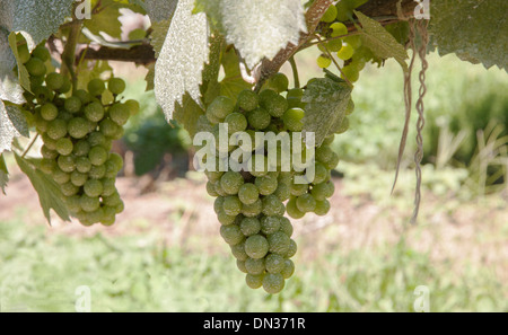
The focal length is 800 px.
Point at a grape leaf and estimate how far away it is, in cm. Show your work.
Location: (44, 190)
Edges: (17, 155), (67, 220)
Apparent span = √((67 − 17)² + (220 − 155)²) = 82 px
True span ≈ 7.7 cm
Depth = focal length × true span / apparent span = 800 × 7.7 / 82 = 75.1 cm
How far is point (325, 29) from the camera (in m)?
0.61
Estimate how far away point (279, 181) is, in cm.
60.6
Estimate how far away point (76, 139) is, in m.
0.71
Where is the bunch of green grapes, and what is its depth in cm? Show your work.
Location: (263, 184)
Edges: (265, 85), (268, 292)
Apparent span = √((268 − 265)² + (292 − 85)²) = 207 px
True span ≈ 15.3 cm
Depth = focal length × true span / apparent span = 800 × 15.3 / 207 = 59.1 cm
